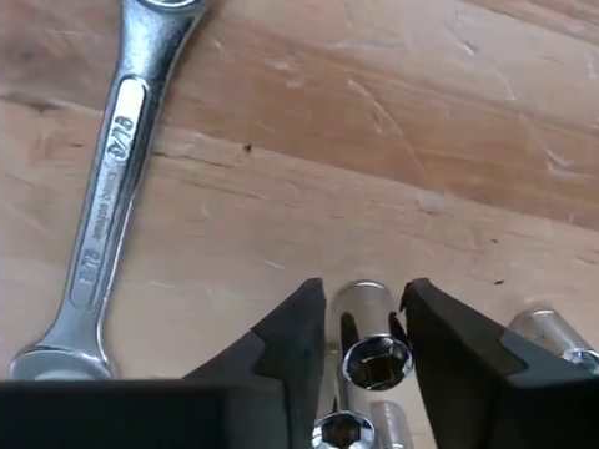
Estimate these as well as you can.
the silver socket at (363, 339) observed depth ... 0.096 m.
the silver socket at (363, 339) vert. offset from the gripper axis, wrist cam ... Down 0.003 m.
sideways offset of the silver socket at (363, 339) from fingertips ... Left 0.003 m.
